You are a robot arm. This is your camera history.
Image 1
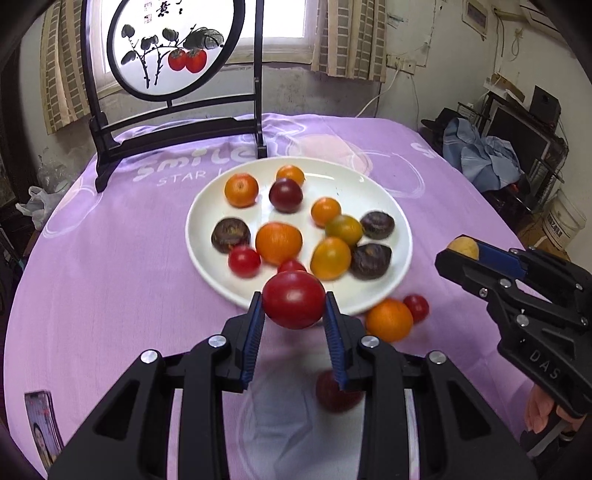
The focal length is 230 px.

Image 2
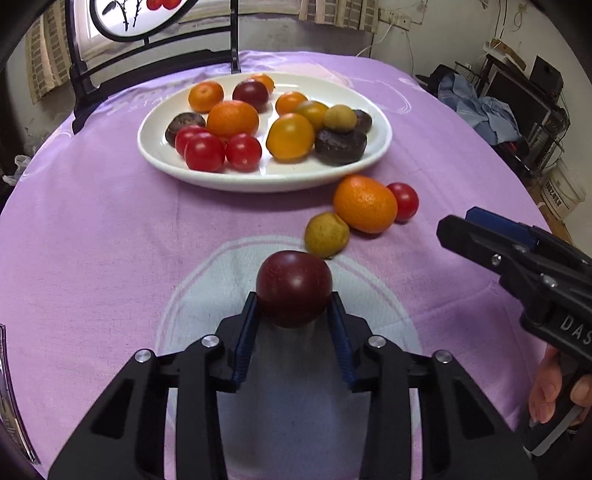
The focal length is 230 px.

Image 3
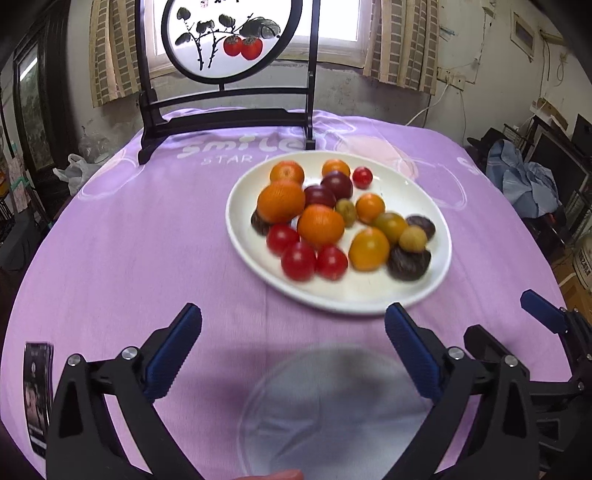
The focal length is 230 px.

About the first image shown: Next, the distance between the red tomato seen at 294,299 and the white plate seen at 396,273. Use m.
0.140 m
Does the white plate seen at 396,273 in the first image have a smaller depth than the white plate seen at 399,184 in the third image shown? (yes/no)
yes
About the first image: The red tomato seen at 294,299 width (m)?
0.030 m
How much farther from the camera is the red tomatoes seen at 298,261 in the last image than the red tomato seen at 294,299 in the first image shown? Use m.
0.080 m
